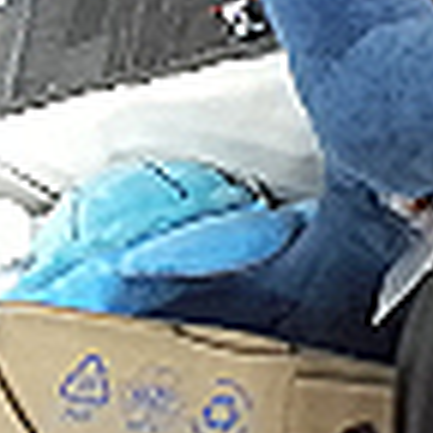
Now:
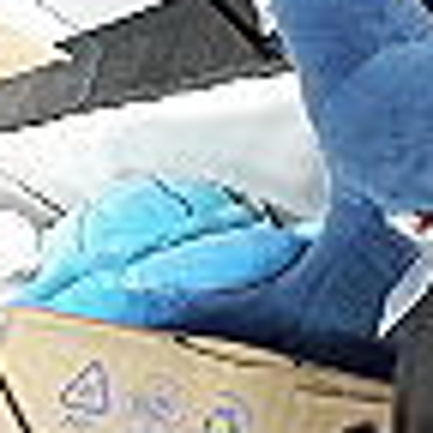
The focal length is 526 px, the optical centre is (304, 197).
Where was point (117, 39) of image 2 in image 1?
out of view
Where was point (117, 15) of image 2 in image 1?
out of view
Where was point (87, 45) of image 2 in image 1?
out of view
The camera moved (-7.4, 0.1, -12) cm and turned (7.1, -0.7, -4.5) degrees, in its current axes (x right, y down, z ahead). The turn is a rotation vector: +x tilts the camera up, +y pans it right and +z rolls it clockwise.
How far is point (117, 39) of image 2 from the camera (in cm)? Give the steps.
Match in image 1: out of view, so can't triangulate
Depth by eye ~ 181.5 cm
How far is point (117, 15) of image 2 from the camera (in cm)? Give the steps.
Match in image 1: out of view, so can't triangulate
Depth by eye ~ 169.7 cm
